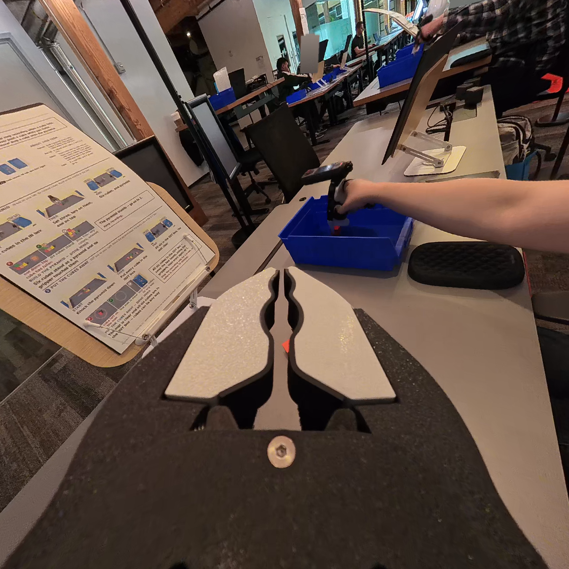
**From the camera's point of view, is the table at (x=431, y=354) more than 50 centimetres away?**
No.

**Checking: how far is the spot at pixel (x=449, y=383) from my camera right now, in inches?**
13.8 inches.

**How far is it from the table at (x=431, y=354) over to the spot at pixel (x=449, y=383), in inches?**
2.0 inches.

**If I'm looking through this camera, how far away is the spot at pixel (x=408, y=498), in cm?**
4.3 centimetres.

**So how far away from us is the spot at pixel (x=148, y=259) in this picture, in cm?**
48.0 centimetres.

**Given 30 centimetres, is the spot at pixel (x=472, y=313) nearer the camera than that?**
No.

